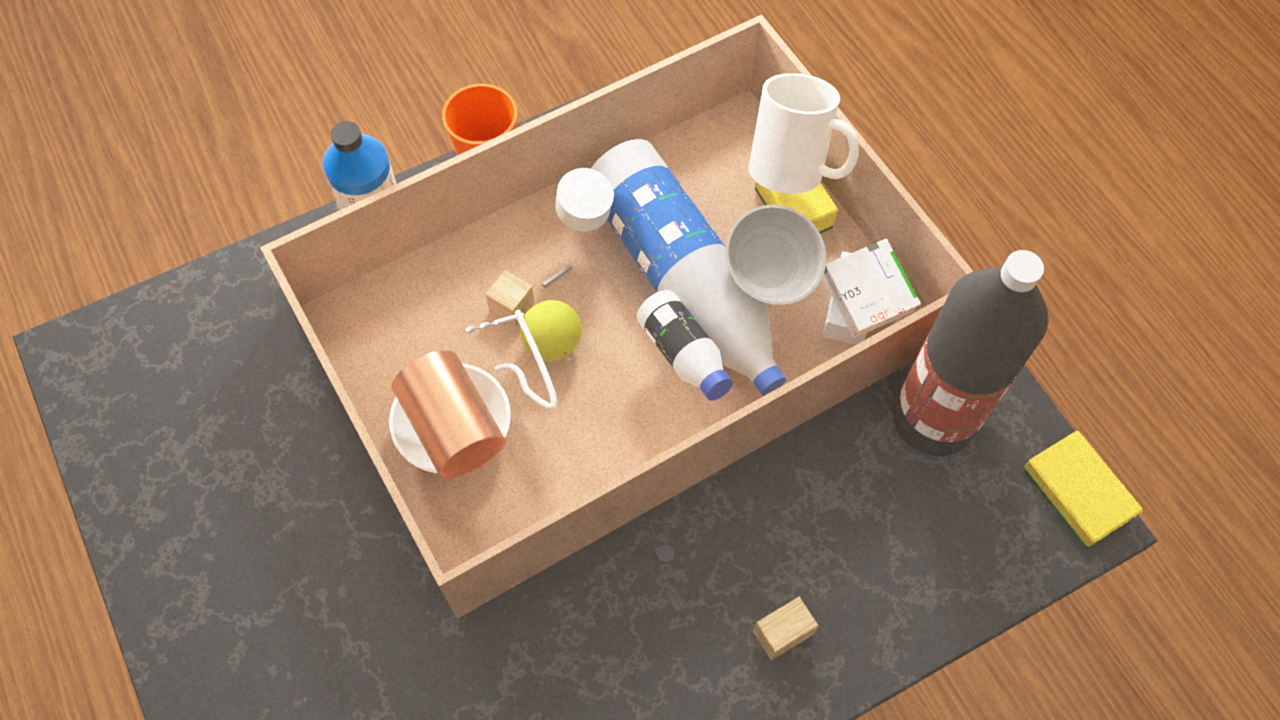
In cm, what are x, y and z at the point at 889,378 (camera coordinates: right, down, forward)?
(26.6, 2.0, 124.8)

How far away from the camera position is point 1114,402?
2109 millimetres

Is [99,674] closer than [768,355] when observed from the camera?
No

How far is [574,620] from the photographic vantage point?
1.132m

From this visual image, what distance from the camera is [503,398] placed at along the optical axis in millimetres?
1194

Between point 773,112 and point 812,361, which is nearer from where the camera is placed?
point 773,112

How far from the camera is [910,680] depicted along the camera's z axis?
43.68 inches

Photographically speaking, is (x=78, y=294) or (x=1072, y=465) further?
(x=78, y=294)

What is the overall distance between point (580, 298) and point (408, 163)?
115.7cm

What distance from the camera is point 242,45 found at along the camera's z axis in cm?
244.9

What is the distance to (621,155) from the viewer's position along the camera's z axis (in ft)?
4.135

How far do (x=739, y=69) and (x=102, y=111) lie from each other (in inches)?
62.18

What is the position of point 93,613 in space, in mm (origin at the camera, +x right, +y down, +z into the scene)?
(-899, 417, 1926)

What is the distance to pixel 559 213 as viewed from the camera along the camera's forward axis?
4.060 feet

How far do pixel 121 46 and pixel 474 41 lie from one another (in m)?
0.735

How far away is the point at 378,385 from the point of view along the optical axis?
1.235m

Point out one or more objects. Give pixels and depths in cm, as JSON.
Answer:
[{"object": "mug", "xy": [448, 414], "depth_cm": 109.6}]

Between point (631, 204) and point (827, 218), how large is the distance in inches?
8.80
